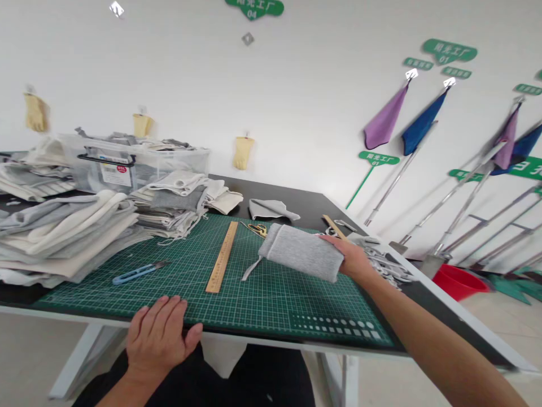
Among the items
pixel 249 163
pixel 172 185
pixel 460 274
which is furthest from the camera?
pixel 460 274

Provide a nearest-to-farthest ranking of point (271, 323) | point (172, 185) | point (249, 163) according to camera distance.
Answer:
point (271, 323) < point (172, 185) < point (249, 163)

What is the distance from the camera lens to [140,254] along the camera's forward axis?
15.93 inches

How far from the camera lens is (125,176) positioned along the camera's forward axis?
1.987 ft

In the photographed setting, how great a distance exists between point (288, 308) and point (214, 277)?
17.3cm

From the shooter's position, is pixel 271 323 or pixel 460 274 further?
pixel 460 274

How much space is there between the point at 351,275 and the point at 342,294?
13.6 cm

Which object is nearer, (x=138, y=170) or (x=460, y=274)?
(x=138, y=170)

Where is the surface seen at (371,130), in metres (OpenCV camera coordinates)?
(0.693, -0.675, 1.246)

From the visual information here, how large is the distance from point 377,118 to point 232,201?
1.241 m

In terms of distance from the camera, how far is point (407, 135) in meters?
1.264

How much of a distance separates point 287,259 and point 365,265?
0.143 meters

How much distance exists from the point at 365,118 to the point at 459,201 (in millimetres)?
1297

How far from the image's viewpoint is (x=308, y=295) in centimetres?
39.9

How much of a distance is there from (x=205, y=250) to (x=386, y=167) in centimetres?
157.2

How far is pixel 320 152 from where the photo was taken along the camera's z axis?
1440mm

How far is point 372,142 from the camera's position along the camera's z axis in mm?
1283

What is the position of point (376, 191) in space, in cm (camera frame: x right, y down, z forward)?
(88.7, -13.7, 153.8)

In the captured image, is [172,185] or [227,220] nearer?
[172,185]

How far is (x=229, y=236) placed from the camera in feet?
1.802

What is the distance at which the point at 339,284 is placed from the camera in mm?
461

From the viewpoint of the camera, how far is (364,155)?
138.4 centimetres

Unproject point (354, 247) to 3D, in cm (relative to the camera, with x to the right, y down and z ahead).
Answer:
(15.7, 11.0, 34.2)
